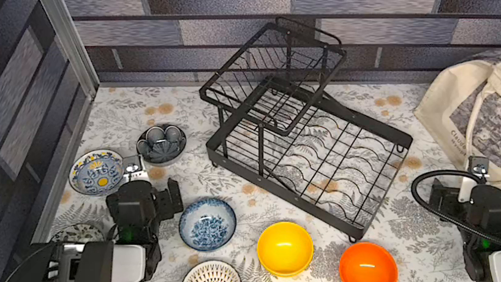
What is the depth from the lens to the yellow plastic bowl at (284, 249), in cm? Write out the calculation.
Actual size ≈ 11.5 cm
Edges: (256, 249), (313, 249)
Size in the image = 313 - 256 = 57 px
Focal length ≈ 440 px
Depth = focal length * actual size / size in the image = 440 * 11.5 / 57 = 88.8 cm
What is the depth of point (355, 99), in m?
1.21
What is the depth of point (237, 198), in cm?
101.5
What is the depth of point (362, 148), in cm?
109.5
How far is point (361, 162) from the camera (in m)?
1.07
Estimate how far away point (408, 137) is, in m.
1.04
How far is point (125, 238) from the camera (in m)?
0.75
